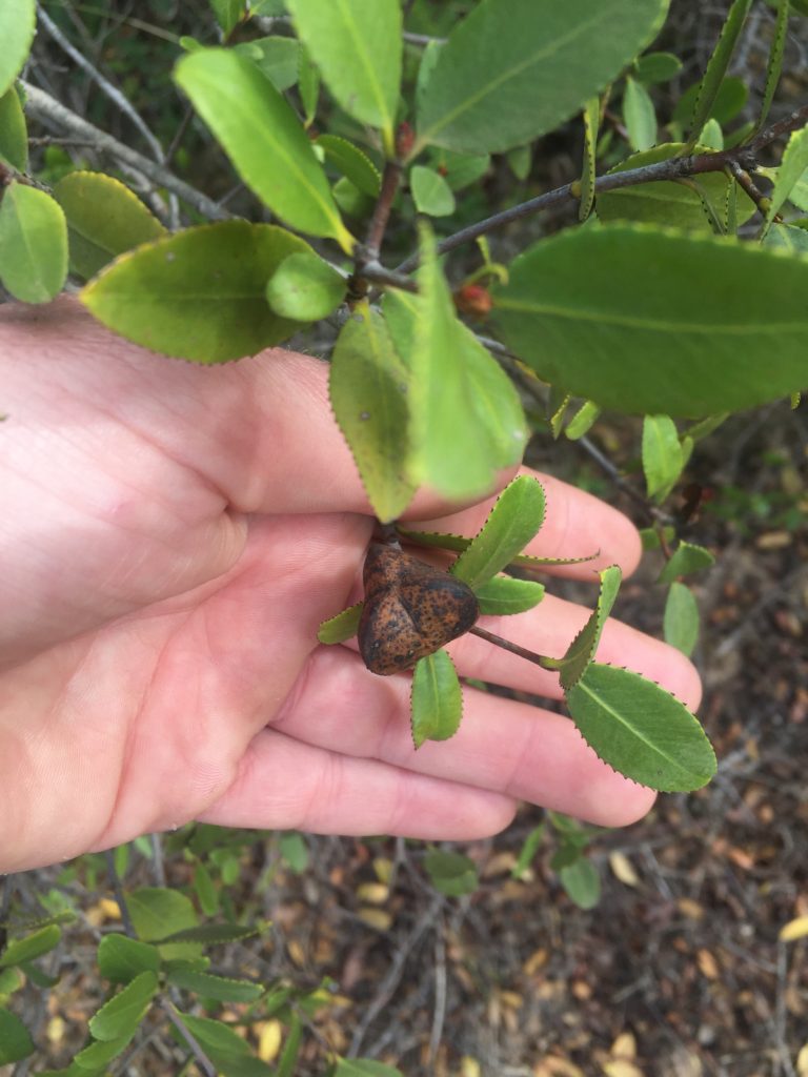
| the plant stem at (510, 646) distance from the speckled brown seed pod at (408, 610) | 1.1 inches |
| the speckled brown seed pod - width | 0.7 inches |
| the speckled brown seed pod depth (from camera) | 7.9 inches |
